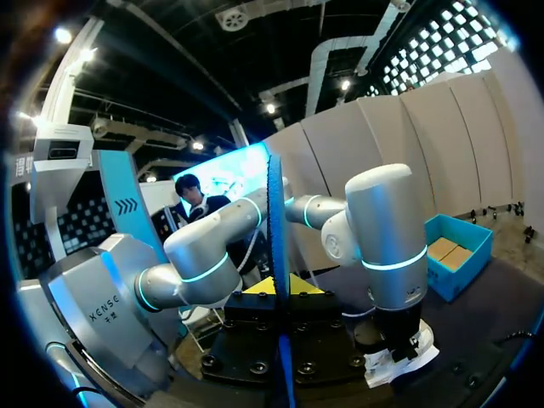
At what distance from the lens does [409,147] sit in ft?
5.484

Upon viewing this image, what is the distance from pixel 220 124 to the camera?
5.429 m

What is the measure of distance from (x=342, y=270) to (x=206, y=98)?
17.048ft

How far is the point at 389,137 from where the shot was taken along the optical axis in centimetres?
160.9

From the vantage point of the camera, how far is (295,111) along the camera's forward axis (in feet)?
18.274

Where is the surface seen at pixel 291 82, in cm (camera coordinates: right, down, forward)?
(24.1, -394.0, 453.7)

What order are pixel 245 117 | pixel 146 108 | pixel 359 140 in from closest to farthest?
pixel 359 140
pixel 146 108
pixel 245 117

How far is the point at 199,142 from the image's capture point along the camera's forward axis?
5.433m

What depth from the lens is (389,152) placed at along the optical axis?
1.621 m

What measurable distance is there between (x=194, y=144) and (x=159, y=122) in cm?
165.4

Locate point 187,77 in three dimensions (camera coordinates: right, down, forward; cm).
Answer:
(-238.3, -323.6, 303.4)

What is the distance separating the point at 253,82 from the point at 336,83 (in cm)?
270.9

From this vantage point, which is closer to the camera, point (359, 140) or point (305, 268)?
point (359, 140)

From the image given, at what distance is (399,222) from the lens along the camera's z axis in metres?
0.166

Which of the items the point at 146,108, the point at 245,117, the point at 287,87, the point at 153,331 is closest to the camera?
the point at 153,331

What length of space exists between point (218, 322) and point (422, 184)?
10.411ft

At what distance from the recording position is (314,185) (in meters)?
1.943

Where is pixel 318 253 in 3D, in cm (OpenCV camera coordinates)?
(42.5, 55.6, 215.7)

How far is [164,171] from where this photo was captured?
4.977m

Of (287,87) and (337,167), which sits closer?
(337,167)

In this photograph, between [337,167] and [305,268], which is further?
[305,268]

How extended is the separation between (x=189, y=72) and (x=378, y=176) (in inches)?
193.03

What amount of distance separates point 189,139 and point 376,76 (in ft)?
21.736
